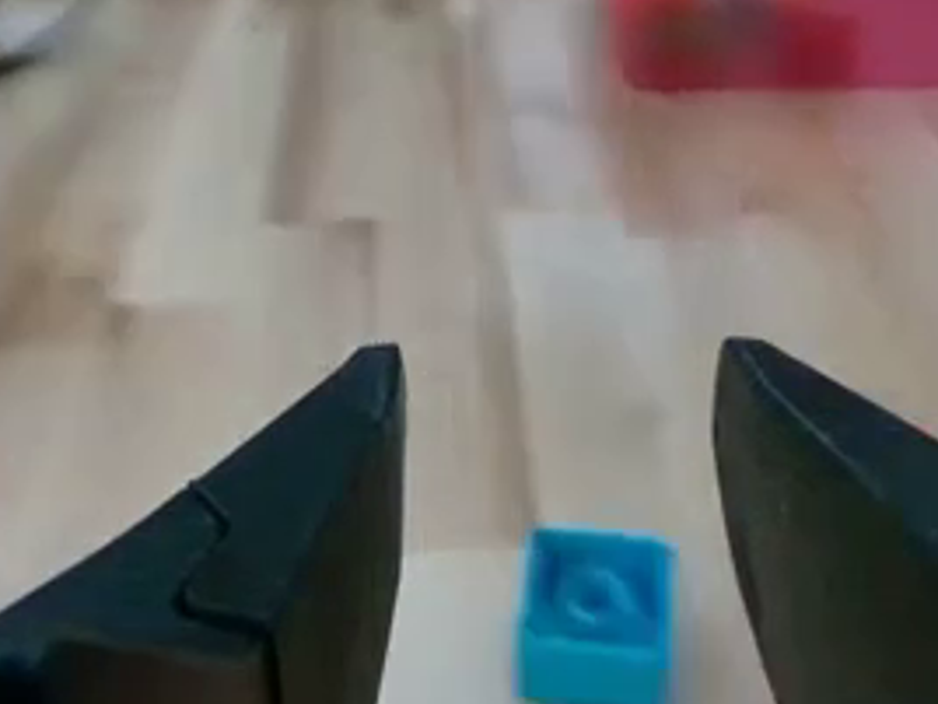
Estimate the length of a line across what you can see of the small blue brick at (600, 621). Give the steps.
Real size ≈ 3.2 cm
Edge pixels: (518, 613), (671, 628)
Size in pixels = √((671 − 518)² + (628 − 613)²) = 154 px
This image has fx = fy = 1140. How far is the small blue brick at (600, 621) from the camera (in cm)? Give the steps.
Depth = focal length × real size / size in pixels = 1140 × 3.2 / 154 = 23.7 cm
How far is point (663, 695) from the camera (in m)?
0.23
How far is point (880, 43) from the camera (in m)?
0.47
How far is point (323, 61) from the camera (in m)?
0.53
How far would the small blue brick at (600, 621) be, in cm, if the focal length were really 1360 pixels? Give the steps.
Depth = focal length × real size / size in pixels = 1360 × 3.2 / 154 = 28.3 cm
